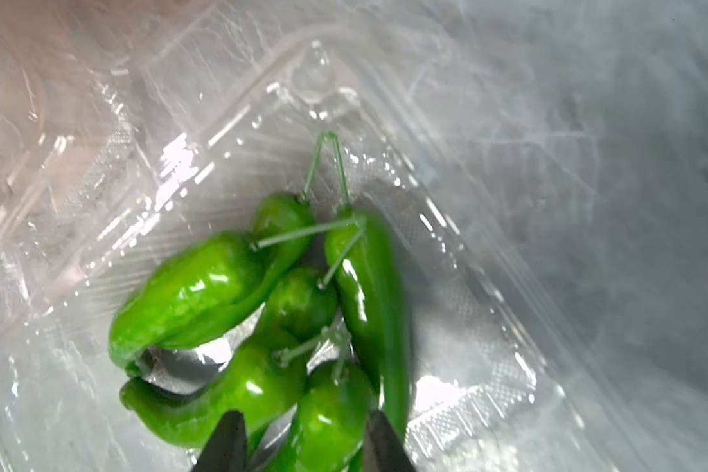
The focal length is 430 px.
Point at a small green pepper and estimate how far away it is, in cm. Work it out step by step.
Location: (322, 444)
Edges: (288, 435), (343, 467)
Span in the image = sqrt((343 - 288)**2 + (467 - 435)**2) = 64 px
Real span ~ 1.9 cm
Distance = focal length * real span / span in the image = 430 * 1.9 / 64 = 12.8 cm
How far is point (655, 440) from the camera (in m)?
0.125
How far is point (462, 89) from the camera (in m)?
0.141
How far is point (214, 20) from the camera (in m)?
0.176
